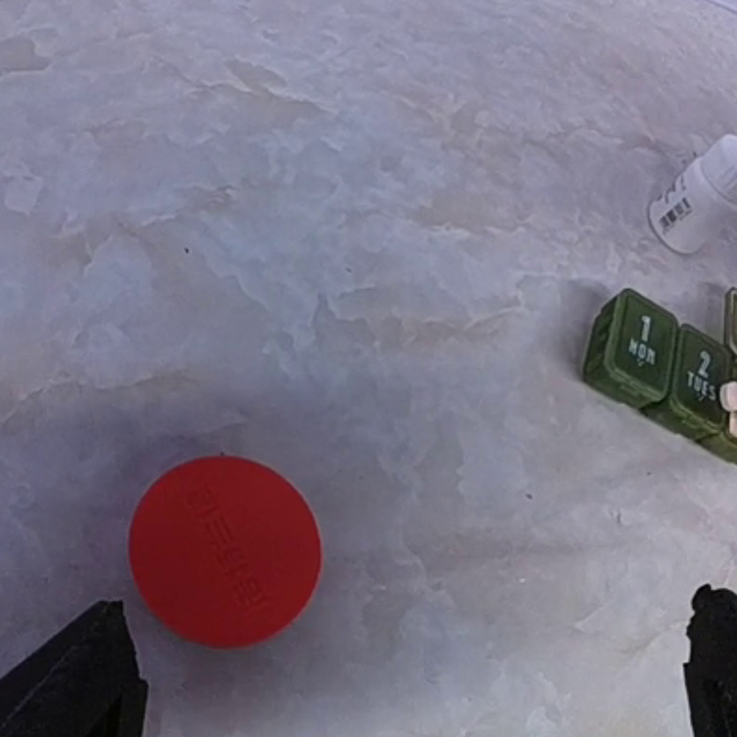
With respect to the gripper's fingertips, which is farther: the small white bottle or the red cap at pixel (226,555)?
Options: the red cap | the small white bottle
the small white bottle

To end up at the red cap at pixel (226,555), should the small pale pill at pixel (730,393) be nudged left or right?
Options: right | left
left

Would 0.06m of travel straight ahead put the fingertips further forward than the small pale pill?
Options: Yes | No
No

If the robot picked up the red cap at pixel (226,555) and carried it over to the small pale pill, would it move up or down in the image?
Options: up | down
up

